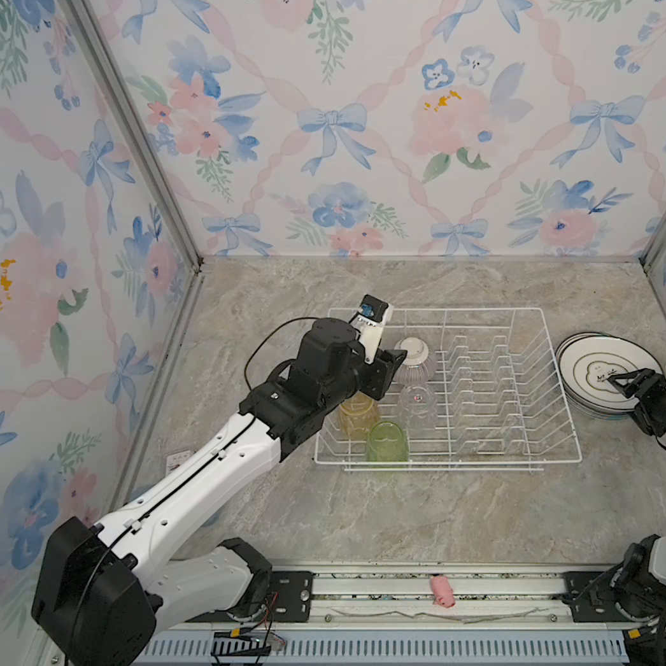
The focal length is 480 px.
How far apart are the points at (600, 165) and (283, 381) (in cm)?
85.5
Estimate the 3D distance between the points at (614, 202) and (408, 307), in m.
0.553
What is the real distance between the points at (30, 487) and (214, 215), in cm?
68.3
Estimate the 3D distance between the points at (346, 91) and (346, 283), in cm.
44.1
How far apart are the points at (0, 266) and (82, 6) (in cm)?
46.7
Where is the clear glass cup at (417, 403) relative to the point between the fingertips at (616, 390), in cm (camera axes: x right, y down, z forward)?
-39.2, 1.0, -7.2
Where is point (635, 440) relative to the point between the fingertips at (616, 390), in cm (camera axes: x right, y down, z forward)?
3.8, 9.7, 0.1
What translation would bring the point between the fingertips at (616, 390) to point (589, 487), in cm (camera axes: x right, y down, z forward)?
-7.5, 16.8, -5.4
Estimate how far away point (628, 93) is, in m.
0.934
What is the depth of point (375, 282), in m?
1.187
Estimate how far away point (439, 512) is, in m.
0.843
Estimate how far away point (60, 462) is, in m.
0.770
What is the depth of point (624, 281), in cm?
118.7
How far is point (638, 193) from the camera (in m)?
1.115
